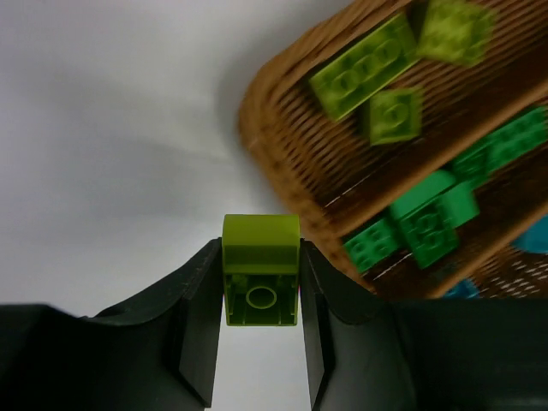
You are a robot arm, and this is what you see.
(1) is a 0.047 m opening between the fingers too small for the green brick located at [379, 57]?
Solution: No.
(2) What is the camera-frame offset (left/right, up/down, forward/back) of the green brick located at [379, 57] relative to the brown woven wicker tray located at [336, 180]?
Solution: 0.020 m to the right / 0.072 m up / 0.043 m back.
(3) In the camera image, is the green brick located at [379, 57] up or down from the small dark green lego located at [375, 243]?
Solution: Up.
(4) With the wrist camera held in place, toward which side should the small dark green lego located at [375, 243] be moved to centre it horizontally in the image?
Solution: Left.
